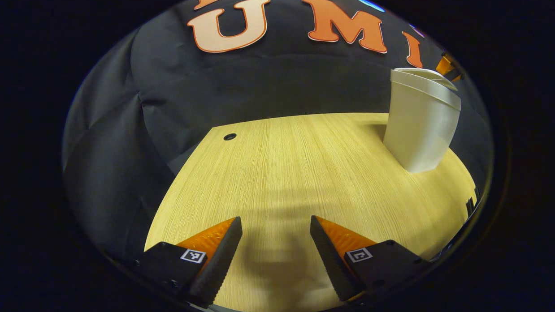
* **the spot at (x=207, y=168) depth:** 38.7 centimeters
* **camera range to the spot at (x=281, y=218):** 23.9 centimeters
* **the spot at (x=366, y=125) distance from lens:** 49.1 centimeters
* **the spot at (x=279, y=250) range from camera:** 18.6 centimeters
